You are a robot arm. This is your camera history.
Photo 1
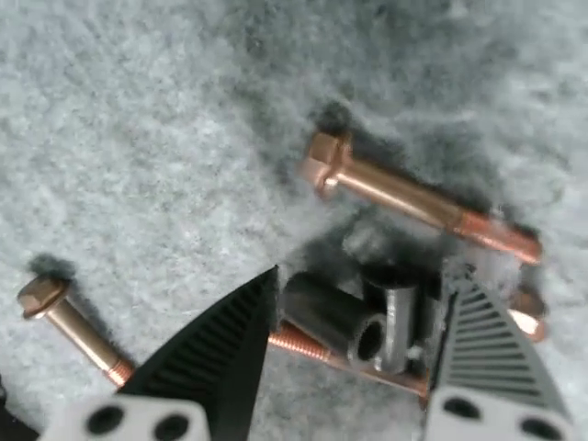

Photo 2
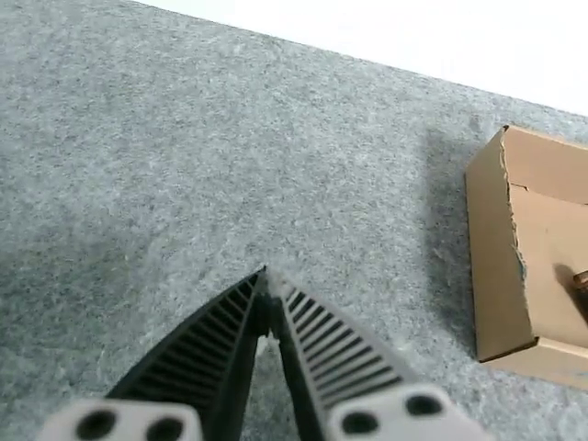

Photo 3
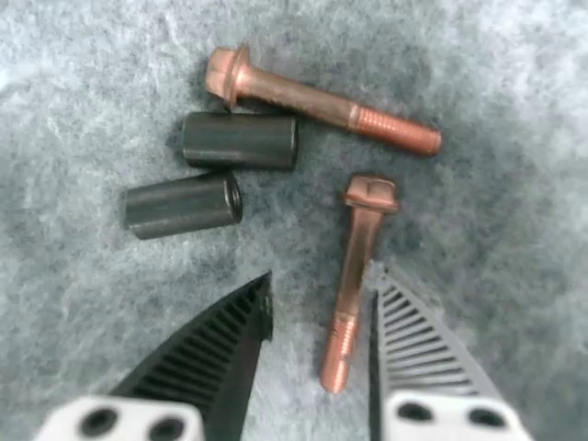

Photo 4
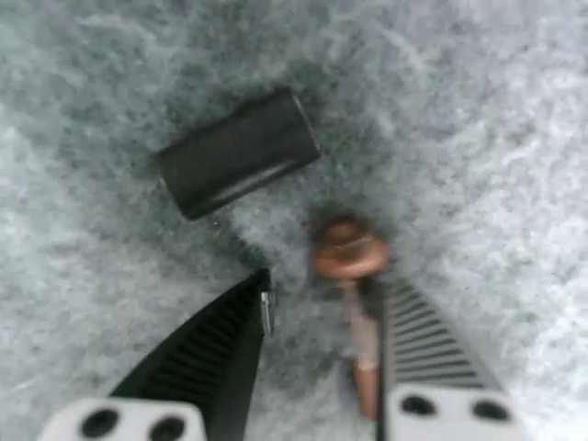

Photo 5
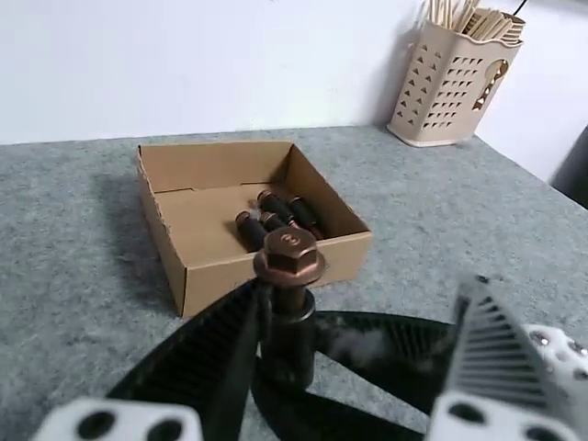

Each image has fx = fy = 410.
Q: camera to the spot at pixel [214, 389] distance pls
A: Measured from the camera, the spot at pixel [214, 389] is 3.3 inches away.
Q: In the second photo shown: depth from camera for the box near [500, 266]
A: The z-distance from the camera to the box near [500, 266] is 9.5 inches.
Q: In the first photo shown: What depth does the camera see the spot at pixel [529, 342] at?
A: The estimated depth of the spot at pixel [529, 342] from the camera is 3.6 inches.
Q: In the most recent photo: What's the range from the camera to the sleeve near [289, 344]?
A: The sleeve near [289, 344] is at a depth of 4.9 inches.
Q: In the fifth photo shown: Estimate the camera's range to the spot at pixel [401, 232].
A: The spot at pixel [401, 232] sits 16.8 inches from the camera.
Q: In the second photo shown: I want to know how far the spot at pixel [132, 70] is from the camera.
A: The spot at pixel [132, 70] appears at a camera distance of 12.2 inches.
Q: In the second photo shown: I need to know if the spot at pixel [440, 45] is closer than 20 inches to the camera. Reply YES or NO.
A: YES
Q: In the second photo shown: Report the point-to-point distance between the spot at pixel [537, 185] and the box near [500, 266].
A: The distance of the spot at pixel [537, 185] from the box near [500, 266] is about 4.4 inches.
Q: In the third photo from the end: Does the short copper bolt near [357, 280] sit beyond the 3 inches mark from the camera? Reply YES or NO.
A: YES
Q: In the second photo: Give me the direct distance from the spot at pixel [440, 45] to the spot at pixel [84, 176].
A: The real-world distance between the spot at pixel [440, 45] and the spot at pixel [84, 176] is approximately 11.7 inches.
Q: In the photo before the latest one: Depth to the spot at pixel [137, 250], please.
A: The estimated depth of the spot at pixel [137, 250] from the camera is 4.2 inches.
